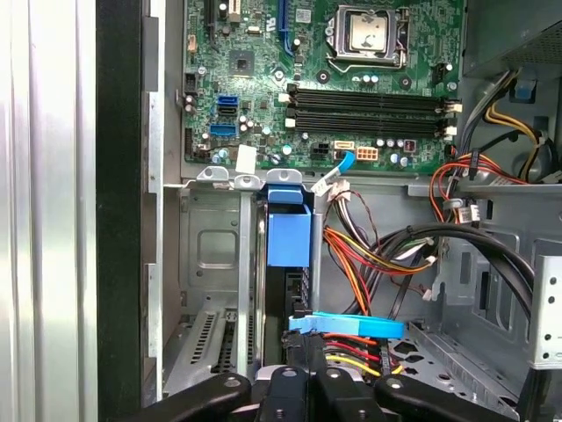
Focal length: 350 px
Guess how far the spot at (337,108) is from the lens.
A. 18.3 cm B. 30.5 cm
B

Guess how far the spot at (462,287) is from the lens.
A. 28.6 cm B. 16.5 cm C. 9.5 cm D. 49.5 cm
A

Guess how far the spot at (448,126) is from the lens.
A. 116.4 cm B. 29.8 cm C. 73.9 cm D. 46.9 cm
B

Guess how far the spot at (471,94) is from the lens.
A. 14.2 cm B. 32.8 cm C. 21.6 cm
B

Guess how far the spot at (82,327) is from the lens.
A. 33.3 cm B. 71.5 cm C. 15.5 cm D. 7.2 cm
C

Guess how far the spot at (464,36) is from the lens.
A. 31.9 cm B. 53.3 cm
A

